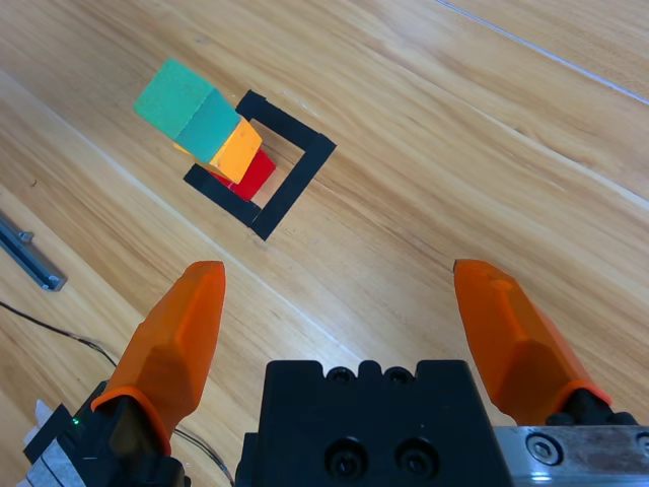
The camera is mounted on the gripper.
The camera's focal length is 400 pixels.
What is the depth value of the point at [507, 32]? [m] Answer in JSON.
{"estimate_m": 0.325}

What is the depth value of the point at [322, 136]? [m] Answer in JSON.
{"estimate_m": 0.344}

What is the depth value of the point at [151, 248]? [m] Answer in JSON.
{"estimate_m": 0.361}

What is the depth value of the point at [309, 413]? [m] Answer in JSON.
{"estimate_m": 0.073}

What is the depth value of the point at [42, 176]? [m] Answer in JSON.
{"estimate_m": 0.398}

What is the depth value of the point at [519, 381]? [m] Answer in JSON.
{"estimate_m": 0.104}

